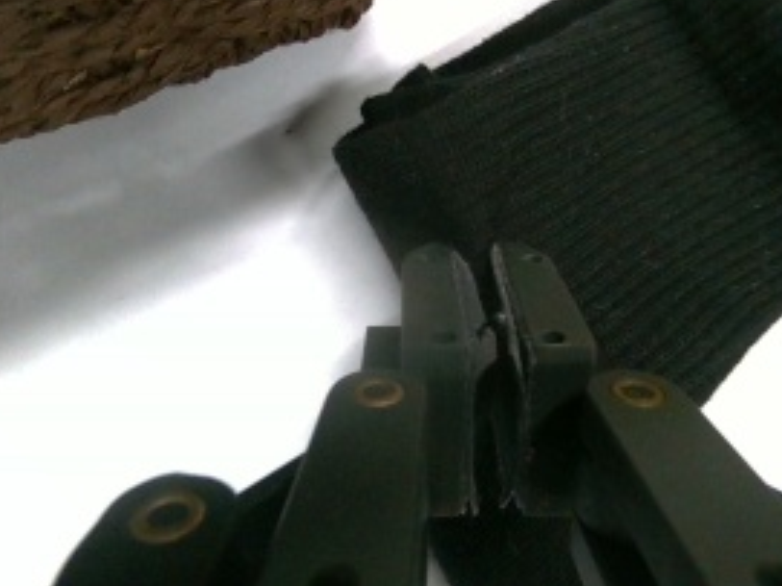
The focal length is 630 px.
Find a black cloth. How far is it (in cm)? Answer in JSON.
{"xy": [673, 134], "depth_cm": 12.0}
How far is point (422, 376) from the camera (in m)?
0.073
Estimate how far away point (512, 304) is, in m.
0.082
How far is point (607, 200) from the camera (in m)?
0.110
